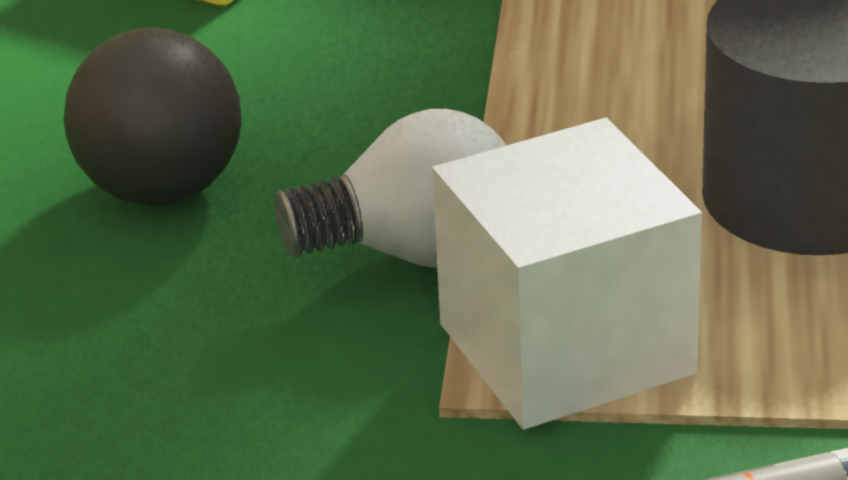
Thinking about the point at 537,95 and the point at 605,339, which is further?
the point at 537,95

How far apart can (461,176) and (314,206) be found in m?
0.044

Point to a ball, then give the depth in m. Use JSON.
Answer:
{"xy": [152, 116], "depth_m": 0.575}

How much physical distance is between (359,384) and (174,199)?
8.4 cm

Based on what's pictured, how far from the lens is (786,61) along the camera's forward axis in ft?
1.803

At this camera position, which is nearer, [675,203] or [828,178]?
[675,203]

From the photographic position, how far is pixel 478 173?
20.66 inches

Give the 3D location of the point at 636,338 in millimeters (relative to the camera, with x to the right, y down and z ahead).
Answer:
(47, 22, 519)

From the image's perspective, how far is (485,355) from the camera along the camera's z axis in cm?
52.9

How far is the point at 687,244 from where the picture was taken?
1.677ft

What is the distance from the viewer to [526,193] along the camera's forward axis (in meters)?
0.517

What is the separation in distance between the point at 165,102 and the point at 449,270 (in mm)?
90

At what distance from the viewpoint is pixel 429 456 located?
51.7 cm

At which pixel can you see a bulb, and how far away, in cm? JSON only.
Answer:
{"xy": [384, 190], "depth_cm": 55.0}

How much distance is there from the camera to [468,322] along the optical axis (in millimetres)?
534

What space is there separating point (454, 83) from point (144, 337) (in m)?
0.135

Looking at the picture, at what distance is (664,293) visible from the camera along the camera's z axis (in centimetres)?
51.6

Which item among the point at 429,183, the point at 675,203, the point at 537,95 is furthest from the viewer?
the point at 537,95

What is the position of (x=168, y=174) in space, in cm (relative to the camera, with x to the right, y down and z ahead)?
(-6.3, -1.6, 58.2)
